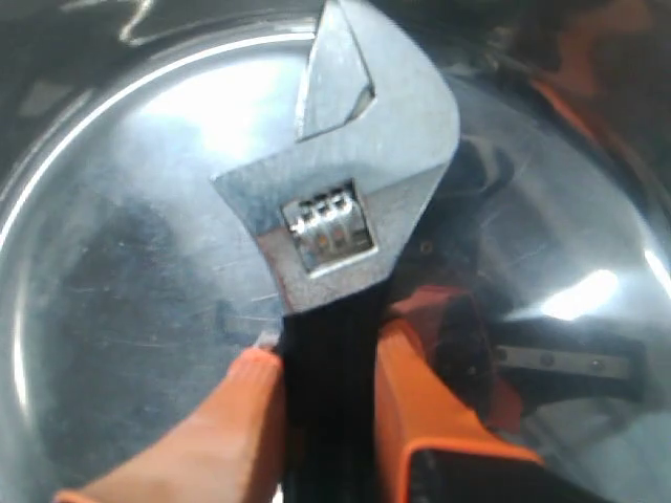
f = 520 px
**What planar nudge makes the fingers point straight at the adjustable wrench @ [336, 210]? Measure in centimetres. Reply in plain English.**
0.1cm to the right and 4.0cm up.

